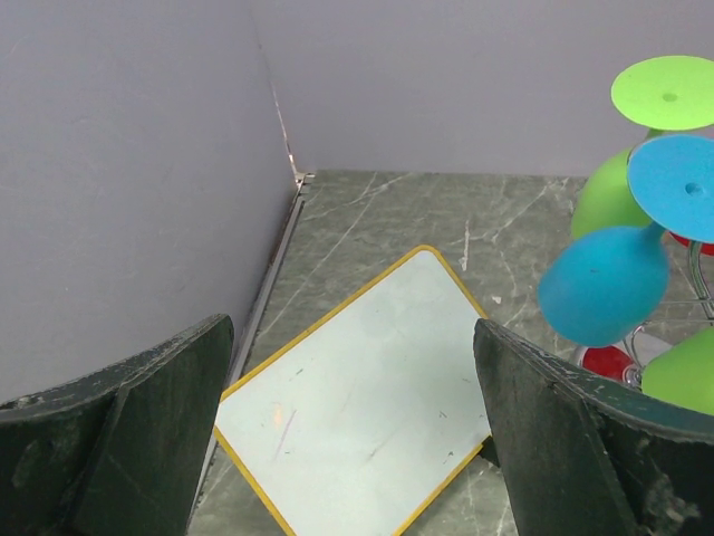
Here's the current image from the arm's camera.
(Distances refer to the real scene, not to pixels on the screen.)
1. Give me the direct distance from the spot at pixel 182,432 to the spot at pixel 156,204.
37.6 cm.
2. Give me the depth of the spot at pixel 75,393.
8.3 cm.
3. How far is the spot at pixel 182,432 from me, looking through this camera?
10.7 cm.
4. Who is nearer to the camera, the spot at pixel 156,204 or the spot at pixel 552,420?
The spot at pixel 552,420.
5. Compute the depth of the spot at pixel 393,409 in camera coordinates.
44.4 cm.
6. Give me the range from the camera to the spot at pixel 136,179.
40.2 cm.
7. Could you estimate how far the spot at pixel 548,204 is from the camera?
70.7 cm.
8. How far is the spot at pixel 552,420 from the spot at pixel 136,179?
41.3 cm.
